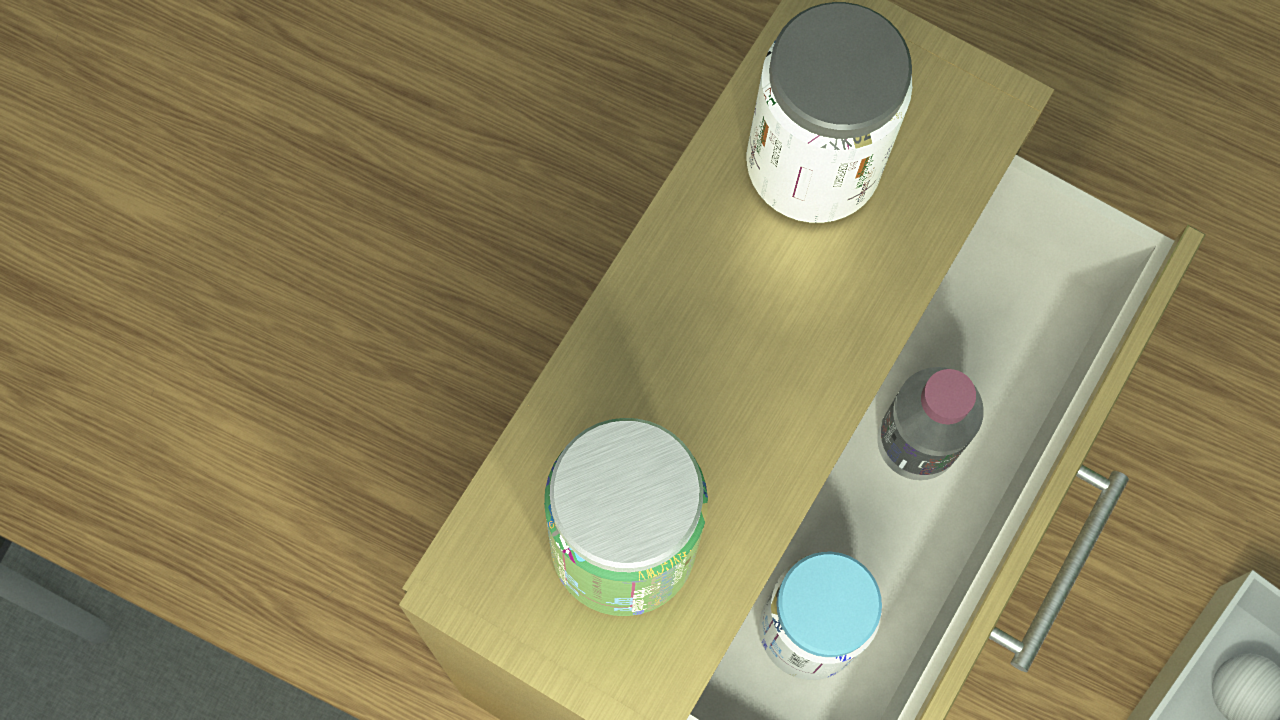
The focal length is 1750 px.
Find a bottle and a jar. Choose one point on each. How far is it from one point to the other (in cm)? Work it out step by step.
Bottle: at (930, 423), depth ≈ 103.2 cm
Jar: at (820, 615), depth ≈ 98.4 cm
Offset in the image plane ≈ 12.7 cm
Depth offset = 103.2 - 98.4 = 4.8 cm
Straight-line distance = sqrt(offset in the image plane^2 + depth offset^2) = sqrt(12.7^2 + 4.8^2) = 13.6 cm
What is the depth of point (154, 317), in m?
1.46
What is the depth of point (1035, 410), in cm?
113.1
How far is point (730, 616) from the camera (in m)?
0.95
